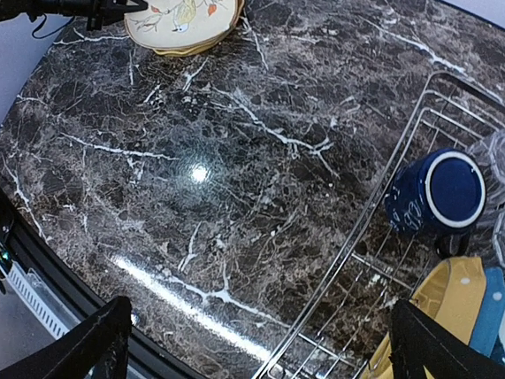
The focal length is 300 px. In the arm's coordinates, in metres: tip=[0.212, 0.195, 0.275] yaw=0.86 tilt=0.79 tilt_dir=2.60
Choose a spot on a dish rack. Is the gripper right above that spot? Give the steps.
Dish rack: at (378, 267)
Spot straight below the gripper: (298, 281)
Offset right in the picture ≈ 0.098 m
Offset up in the picture ≈ 0.012 m
Picture right, in the arm's axes = (cos(yaw), sin(yaw)) = (cos(0.86), sin(0.86)) = (0.652, 0.758)
Picture up, in the arm's axes = (-sin(yaw), cos(yaw)) = (-0.758, 0.652)
Move = offset right × picture right + offset up × picture up = 0.098 × (0.652, 0.758) + 0.012 × (-0.758, 0.652) = (0.055, 0.082) m
Goal = tip + move = (0.212, 0.195) + (0.055, 0.082) = (0.267, 0.277) m
Distance to move = √(0.055² + 0.082²) = 0.099 m
Lined up (within 0.02 m)? 0.099 ≥ 0.02, so no
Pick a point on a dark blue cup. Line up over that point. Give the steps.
Dark blue cup: at (436, 195)
Spot straight below the gripper: (298, 281)
Offset right in the picture ≈ 0.132 m
Offset up in the picture ≈ 0.072 m
Picture right, in the arm's axes = (cos(yaw), sin(yaw)) = (cos(0.86), sin(0.86)) = (0.652, 0.758)
Picture up, in the arm's axes = (-sin(yaw), cos(yaw)) = (-0.758, 0.652)
Move = offset right × picture right + offset up × picture up = 0.132 × (0.652, 0.758) + 0.072 × (-0.758, 0.652) = (0.031, 0.147) m
Goal = tip + move = (0.212, 0.195) + (0.031, 0.147) = (0.243, 0.342) m
Distance to move = √(0.031² + 0.147²) = 0.150 m
Lined up before moving (within 0.02 m)? 0.150 ≥ 0.02, so no
